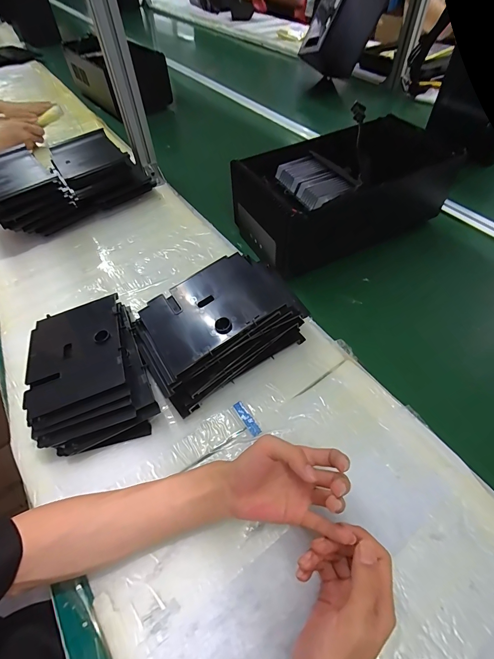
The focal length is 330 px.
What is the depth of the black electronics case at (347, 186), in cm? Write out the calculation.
Edges: (235, 224), (465, 156)
Physical size ~ 43.6 cm
Size in pixels = sqrt((465 - 235)**2 + (224 - 156)**2) = 240 px
Distance from the camera = focal length * physical size / size in pixels = 330 * 43.6 / 240 = 60.0 cm
